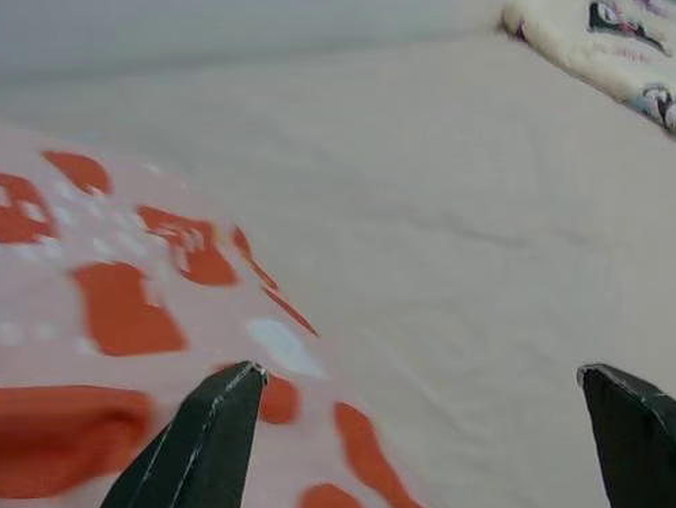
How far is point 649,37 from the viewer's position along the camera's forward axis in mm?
1224

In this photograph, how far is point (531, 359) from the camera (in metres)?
0.515

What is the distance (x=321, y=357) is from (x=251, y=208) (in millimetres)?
312

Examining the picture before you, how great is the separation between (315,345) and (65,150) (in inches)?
8.21

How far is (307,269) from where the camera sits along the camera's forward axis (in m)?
0.554

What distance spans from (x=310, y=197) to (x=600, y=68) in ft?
2.475

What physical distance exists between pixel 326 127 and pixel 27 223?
558mm

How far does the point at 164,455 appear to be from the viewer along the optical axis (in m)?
0.079

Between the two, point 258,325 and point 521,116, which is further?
point 521,116

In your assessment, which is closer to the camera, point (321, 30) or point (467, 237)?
point (467, 237)

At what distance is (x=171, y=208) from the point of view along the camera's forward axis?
1.295ft

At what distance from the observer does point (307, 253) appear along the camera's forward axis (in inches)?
22.46

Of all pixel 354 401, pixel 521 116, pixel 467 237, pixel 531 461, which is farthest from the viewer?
pixel 521 116

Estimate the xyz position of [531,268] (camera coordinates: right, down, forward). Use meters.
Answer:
(0.223, 0.017, 0.620)

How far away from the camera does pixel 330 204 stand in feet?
2.113

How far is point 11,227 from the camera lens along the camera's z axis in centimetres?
26.4

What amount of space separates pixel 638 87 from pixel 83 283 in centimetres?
107.4

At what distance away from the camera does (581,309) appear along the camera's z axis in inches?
22.92

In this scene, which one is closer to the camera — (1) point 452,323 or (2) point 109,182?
(2) point 109,182

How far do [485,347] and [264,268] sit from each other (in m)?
0.227

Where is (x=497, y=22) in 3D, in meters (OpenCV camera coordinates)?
(0.346, -0.501, 1.193)

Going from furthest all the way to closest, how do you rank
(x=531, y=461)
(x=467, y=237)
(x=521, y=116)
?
(x=521, y=116), (x=467, y=237), (x=531, y=461)

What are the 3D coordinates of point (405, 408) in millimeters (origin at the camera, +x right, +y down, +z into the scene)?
(56, 128, 451)
